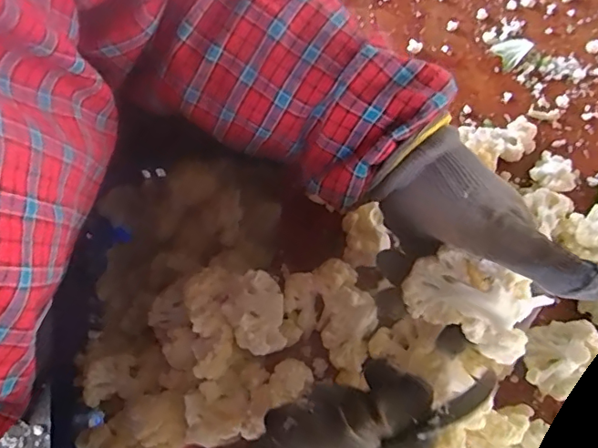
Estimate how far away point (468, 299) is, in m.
0.27
